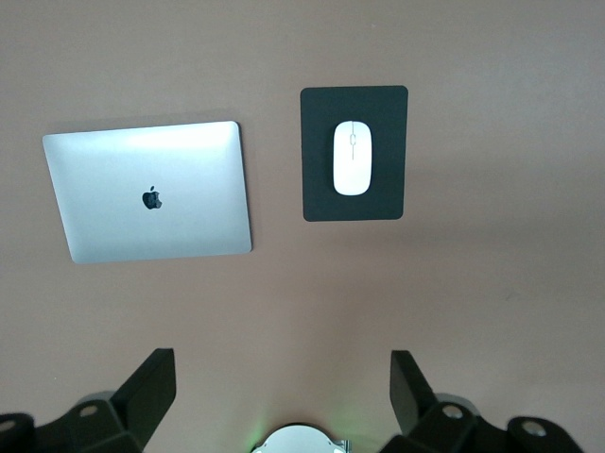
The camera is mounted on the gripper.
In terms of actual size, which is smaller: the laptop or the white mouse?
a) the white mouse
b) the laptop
a) the white mouse
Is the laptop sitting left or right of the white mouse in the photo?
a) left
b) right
a) left
